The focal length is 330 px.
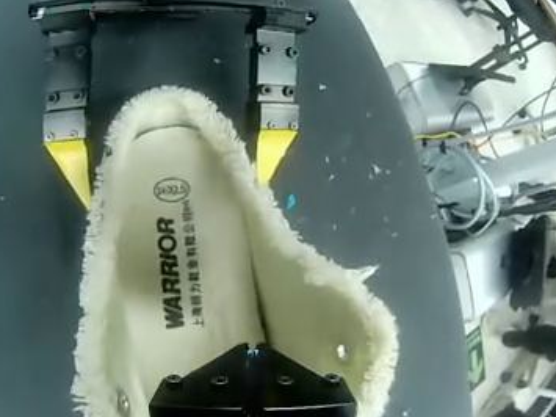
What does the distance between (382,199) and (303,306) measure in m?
0.12

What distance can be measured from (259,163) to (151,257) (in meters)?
0.07

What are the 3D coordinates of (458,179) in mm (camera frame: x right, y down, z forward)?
(563, -98, 923)

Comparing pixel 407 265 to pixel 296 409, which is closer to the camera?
pixel 296 409

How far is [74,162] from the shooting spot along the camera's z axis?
122 mm

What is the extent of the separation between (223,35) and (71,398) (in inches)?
9.72

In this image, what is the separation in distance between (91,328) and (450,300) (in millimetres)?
239

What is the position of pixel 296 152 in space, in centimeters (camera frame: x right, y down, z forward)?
(1.2, -3.4, 20.2)

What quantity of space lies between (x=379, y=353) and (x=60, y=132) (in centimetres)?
14.4

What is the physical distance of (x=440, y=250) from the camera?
227mm

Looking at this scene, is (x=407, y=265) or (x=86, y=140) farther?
(x=407, y=265)

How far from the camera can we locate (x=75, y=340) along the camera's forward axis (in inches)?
5.56

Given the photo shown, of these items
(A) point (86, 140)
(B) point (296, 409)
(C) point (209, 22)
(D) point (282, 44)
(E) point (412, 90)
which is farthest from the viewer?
(E) point (412, 90)

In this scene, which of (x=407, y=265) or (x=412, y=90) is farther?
(x=412, y=90)

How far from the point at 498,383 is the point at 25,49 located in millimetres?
1931

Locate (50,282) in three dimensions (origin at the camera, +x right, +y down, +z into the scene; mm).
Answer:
(-121, 38, 143)

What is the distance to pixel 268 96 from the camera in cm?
15.0

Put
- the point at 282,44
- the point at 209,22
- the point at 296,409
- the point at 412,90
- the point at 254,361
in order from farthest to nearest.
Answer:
1. the point at 412,90
2. the point at 209,22
3. the point at 282,44
4. the point at 254,361
5. the point at 296,409

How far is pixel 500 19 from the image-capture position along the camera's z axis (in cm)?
168.7

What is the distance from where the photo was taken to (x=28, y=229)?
0.472 ft

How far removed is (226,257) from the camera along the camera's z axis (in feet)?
0.49

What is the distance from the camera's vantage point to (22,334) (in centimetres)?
13.1

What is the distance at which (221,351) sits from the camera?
5.54 inches
